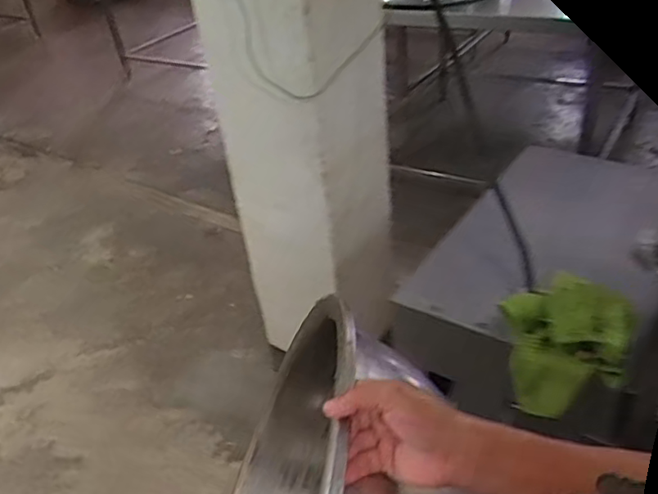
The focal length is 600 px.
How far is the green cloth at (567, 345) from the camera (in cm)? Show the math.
Opposite edges: (559, 273), (559, 418)
Physical size ≈ 24.2 cm
Size in the image = 418 - 273 = 145 px
Depth = focal length · physical size / size in the image = 600 · 24.2 / 145 = 100.1 cm
